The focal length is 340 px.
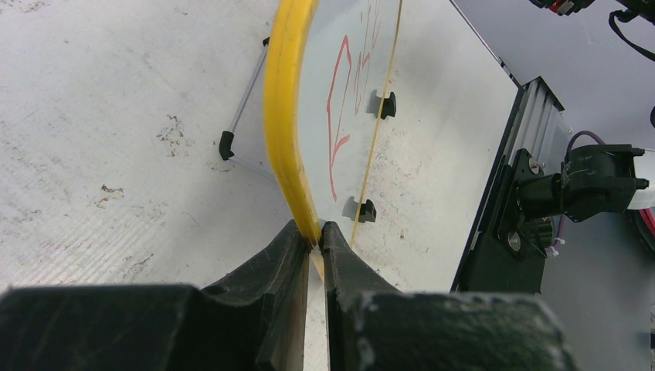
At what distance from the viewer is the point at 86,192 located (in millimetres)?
243

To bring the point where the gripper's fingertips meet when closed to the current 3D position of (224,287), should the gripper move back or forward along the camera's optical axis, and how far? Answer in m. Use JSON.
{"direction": "back", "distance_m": 0.075}

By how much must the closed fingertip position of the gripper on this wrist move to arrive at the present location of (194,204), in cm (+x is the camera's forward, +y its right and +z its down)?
(13.1, -10.5, -0.4)

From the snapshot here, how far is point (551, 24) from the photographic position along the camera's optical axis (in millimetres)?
588

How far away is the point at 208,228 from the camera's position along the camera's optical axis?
0.282 meters

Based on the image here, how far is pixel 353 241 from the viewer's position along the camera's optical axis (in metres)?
0.355

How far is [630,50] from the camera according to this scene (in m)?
0.562

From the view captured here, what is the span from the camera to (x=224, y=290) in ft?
0.238

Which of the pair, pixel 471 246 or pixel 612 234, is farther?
pixel 612 234

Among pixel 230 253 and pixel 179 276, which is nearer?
pixel 179 276

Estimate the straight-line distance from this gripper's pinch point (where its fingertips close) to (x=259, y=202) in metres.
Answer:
0.171

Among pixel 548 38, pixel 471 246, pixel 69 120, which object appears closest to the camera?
pixel 69 120

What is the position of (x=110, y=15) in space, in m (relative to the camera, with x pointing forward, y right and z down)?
(0.278, -0.181, -0.146)

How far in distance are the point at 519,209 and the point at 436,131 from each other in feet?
0.606

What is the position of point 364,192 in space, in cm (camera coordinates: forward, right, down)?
(37.8, 4.3, 0.4)

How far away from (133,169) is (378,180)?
0.823 ft

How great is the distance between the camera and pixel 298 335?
104 mm

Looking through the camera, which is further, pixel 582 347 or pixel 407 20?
pixel 582 347

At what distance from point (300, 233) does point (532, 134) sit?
2.094ft

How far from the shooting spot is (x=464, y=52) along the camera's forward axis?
560 mm

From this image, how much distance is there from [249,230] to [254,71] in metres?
0.161

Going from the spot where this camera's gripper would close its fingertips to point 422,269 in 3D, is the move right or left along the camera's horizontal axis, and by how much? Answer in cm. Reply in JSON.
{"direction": "right", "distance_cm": 12.1}

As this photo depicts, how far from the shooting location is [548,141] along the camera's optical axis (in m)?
0.637

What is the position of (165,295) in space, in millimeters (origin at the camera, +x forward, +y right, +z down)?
(33, -16, 11)

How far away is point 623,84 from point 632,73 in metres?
0.024

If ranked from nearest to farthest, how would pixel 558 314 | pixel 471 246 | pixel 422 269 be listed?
pixel 422 269 < pixel 471 246 < pixel 558 314

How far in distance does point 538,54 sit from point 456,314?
2.525 feet
